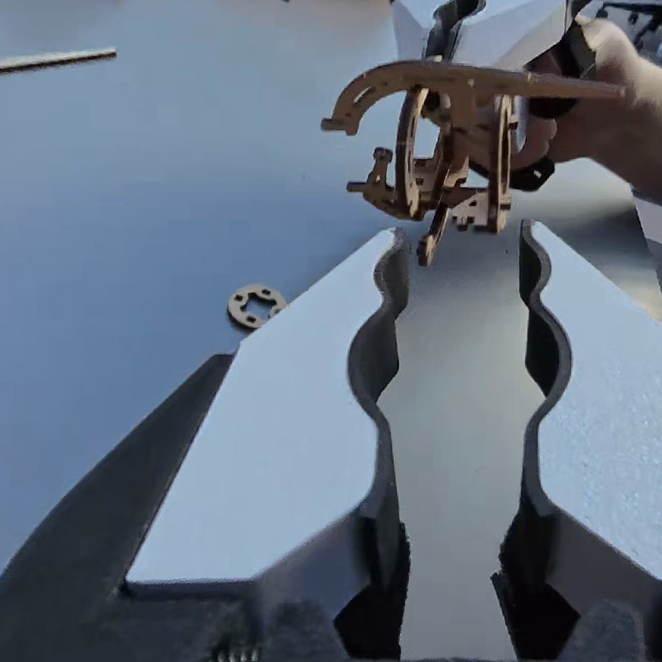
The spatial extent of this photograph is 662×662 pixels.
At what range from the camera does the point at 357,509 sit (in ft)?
0.24

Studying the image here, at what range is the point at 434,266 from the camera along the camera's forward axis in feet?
0.94

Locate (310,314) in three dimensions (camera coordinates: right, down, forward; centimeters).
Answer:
(-0.2, -0.3, 10.6)

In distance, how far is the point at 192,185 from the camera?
284 mm

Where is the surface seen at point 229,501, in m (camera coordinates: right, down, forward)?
(-0.010, 0.020, 0.078)

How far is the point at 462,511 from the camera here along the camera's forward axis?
0.21m

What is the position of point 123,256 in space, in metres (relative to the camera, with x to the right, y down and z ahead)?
(-0.072, -0.029, 0.249)

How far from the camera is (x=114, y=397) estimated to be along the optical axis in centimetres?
21.0

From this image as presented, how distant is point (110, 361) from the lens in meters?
0.22

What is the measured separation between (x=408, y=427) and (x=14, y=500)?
115 millimetres

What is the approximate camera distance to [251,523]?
75mm

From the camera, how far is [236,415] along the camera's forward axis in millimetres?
90

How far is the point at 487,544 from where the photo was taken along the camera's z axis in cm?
20.0
